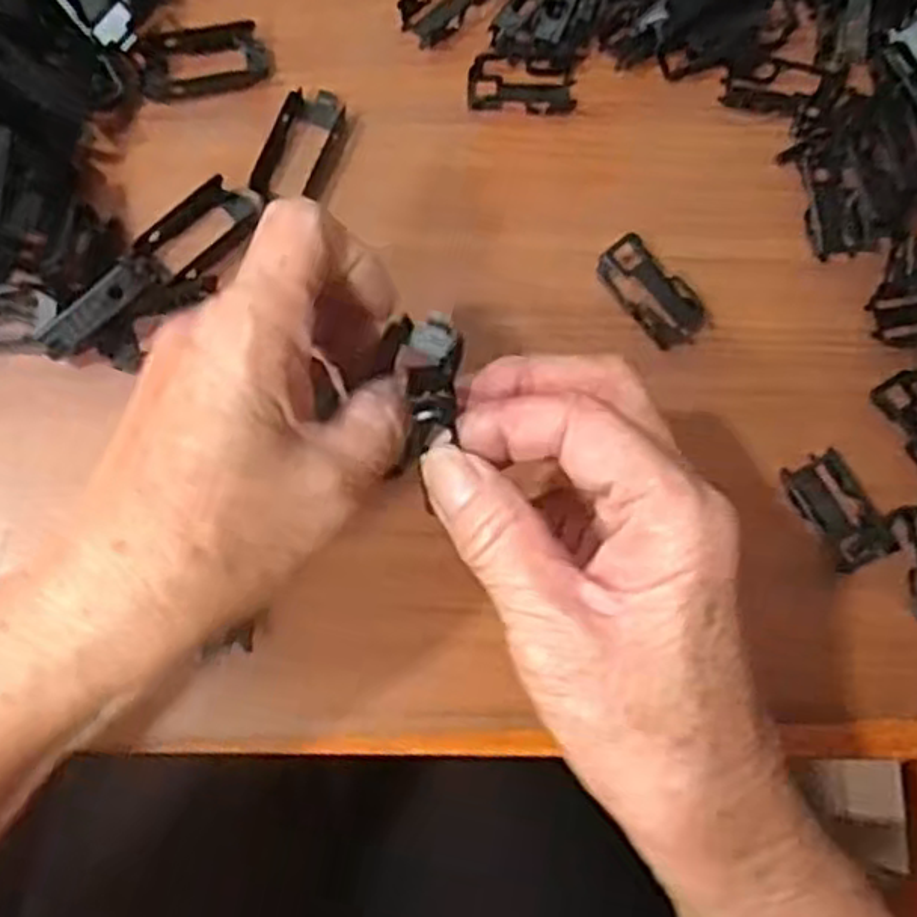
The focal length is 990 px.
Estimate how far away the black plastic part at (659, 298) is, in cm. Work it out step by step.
Edge pixels: (609, 246), (695, 337)
Physical size ≈ 4.5 cm
Size in the image = √((695 − 609)² + (337 − 246)²) = 125 px
Depth = focal length × physical size ÷ size in the image = 990 × 4.5 ÷ 125 = 35.6 cm
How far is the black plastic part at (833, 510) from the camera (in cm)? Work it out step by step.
Edge pixels: (809, 455), (882, 558)
Physical size ≈ 4.4 cm
Size in the image = √((882 − 809)² + (558 − 455)²) = 126 px
Depth = focal length × physical size ÷ size in the image = 990 × 4.4 ÷ 126 = 34.6 cm
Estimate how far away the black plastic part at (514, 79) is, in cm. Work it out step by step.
Edge pixels: (466, 80), (573, 87)
Physical size ≈ 4.1 cm
Size in the image = √((573 − 466)² + (87 − 80)²) = 107 px
Depth = focal length × physical size ÷ size in the image = 990 × 4.1 ÷ 107 = 37.9 cm
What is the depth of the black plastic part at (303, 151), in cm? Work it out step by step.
Edge pixels: (319, 89), (269, 201)
Physical size ≈ 4.7 cm
Size in the image = √((319 − 269)² + (201 − 89)²) = 123 px
Depth = focal length × physical size ÷ size in the image = 990 × 4.7 ÷ 123 = 37.8 cm
